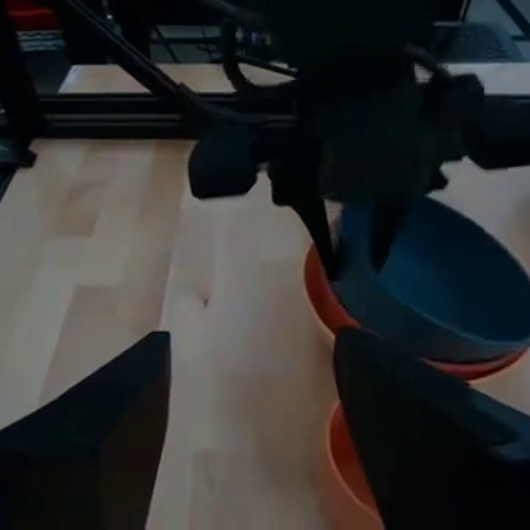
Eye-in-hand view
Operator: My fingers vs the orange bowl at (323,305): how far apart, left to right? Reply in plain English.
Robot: The left-right offset of the orange bowl at (323,305) with respect to the end effector is 71 millimetres right.
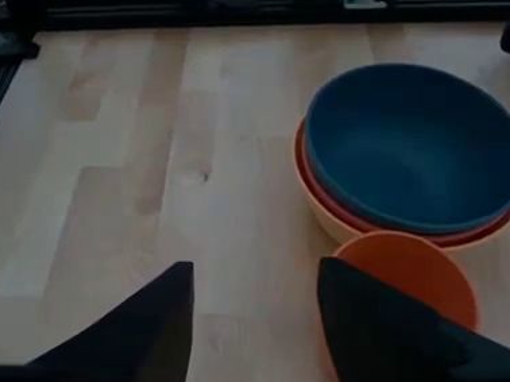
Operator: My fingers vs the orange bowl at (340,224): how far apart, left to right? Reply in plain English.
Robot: The left-right offset of the orange bowl at (340,224) with respect to the end effector is 74 millimetres right.
